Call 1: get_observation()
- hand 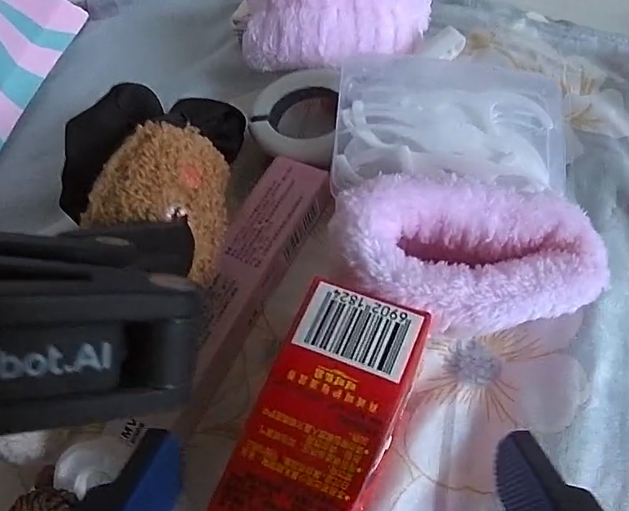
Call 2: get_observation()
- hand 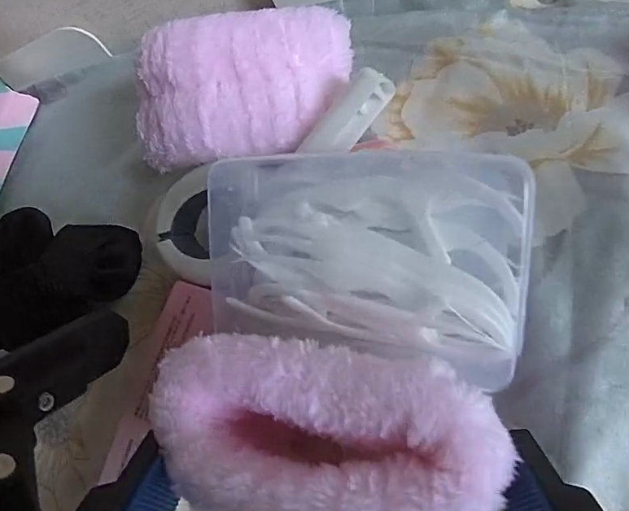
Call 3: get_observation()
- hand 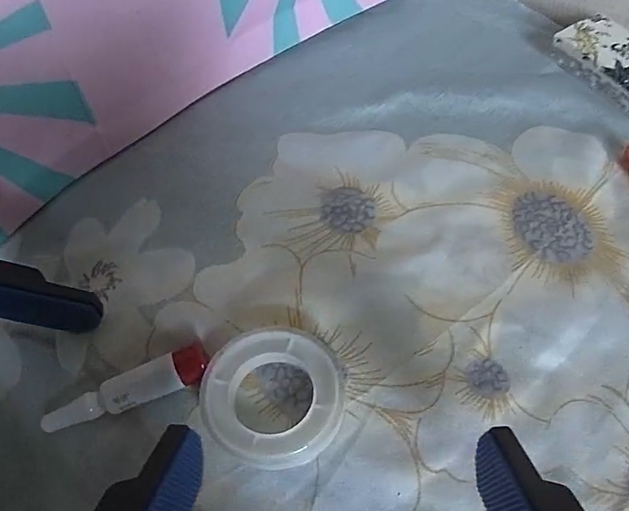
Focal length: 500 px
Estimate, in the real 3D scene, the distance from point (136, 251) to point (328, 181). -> 78 mm
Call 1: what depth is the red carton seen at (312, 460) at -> 101 mm
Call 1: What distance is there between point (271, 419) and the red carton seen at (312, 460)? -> 13 mm
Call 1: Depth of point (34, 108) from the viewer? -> 235 mm
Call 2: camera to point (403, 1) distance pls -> 186 mm
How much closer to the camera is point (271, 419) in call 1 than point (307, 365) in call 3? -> 39 mm
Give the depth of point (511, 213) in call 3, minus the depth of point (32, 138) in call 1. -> -51 mm
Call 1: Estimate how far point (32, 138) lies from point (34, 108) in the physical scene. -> 25 mm
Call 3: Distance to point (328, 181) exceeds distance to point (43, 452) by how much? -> 50 mm
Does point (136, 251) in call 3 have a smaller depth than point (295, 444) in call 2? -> no
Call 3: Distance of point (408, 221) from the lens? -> 176 mm
